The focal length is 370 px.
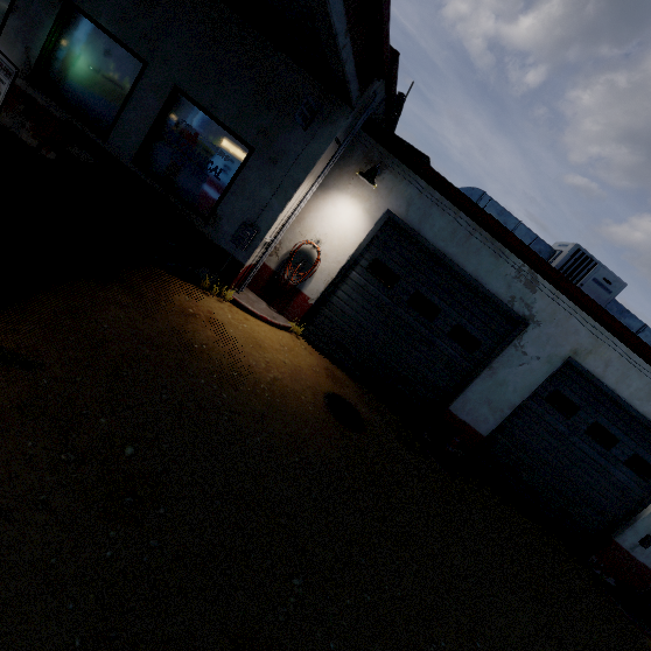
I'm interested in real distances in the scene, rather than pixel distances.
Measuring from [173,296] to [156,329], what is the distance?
44.4 inches

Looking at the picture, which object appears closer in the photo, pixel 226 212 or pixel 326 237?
pixel 226 212

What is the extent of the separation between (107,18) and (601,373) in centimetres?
1103

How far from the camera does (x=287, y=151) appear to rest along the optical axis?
6286mm

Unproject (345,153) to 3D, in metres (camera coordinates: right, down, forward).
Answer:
(0.39, -3.29, 6.98)

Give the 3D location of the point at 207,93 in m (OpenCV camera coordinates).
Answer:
(-2.01, -3.94, 6.26)

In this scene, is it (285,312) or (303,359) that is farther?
(285,312)

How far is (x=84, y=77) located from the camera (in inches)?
259

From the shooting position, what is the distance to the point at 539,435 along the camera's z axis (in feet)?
25.9

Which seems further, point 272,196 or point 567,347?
point 567,347

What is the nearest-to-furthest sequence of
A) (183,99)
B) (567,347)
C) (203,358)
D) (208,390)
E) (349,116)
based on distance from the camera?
(208,390) → (203,358) → (349,116) → (183,99) → (567,347)

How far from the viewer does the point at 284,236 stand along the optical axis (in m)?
7.55

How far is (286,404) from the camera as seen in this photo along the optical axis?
5.67 meters

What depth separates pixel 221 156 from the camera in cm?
653

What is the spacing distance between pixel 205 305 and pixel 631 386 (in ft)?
27.1

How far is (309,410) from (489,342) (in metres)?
4.08

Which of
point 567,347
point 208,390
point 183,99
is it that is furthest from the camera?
point 567,347

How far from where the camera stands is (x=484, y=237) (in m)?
6.93

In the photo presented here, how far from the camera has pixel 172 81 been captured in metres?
6.30

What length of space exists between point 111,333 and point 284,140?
162 inches

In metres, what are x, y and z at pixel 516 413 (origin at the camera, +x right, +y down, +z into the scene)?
(4.04, 1.86, 7.86)

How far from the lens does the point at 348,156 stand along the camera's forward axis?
6991 millimetres

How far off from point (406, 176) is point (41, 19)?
6.89 meters
